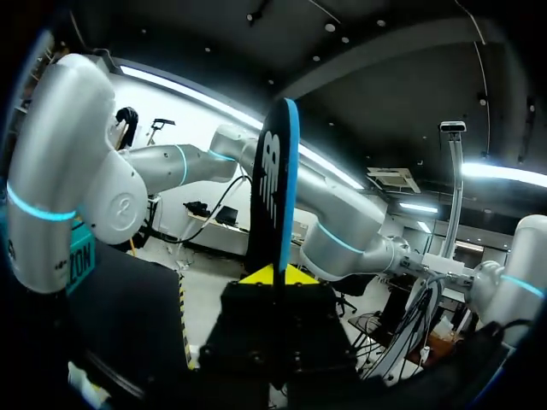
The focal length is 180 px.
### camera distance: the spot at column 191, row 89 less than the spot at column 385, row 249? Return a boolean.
false

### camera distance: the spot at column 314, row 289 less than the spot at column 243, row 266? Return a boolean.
true

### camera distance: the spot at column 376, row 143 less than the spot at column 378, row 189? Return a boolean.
true

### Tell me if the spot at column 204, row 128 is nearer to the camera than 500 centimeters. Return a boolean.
true

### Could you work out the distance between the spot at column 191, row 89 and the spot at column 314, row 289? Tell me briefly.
Close to 325 centimeters.

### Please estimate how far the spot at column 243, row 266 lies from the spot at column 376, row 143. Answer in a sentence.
It's about 348 centimeters.

